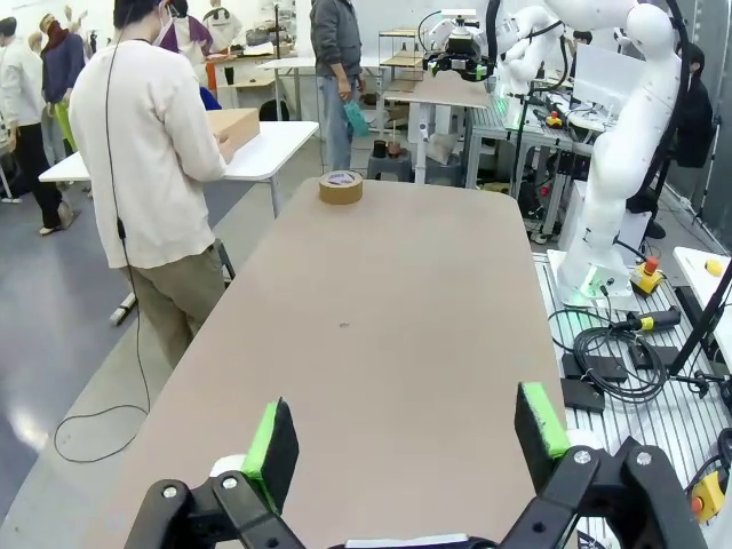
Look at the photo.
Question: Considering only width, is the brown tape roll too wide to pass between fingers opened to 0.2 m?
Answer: Nope

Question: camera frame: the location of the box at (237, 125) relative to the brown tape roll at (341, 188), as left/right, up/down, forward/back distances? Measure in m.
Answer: Left: 0.40 m, up: 0.33 m, forward: 0.37 m

